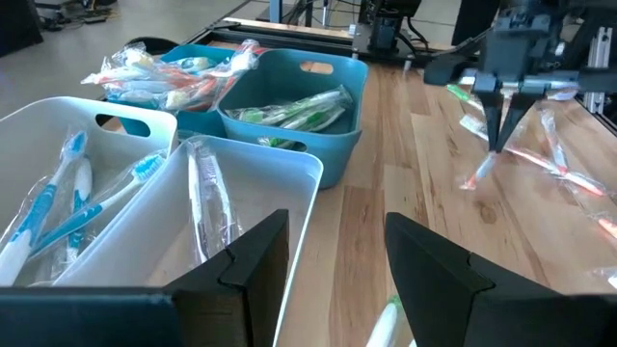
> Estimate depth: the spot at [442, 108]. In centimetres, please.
50.3 cm
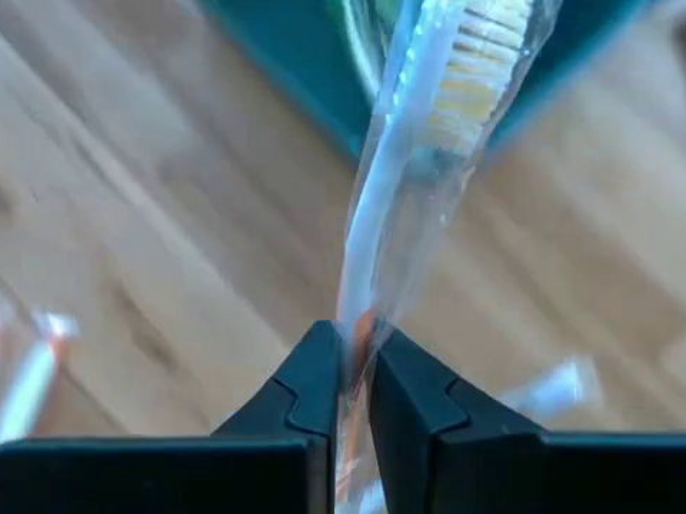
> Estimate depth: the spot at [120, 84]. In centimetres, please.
25.4 cm
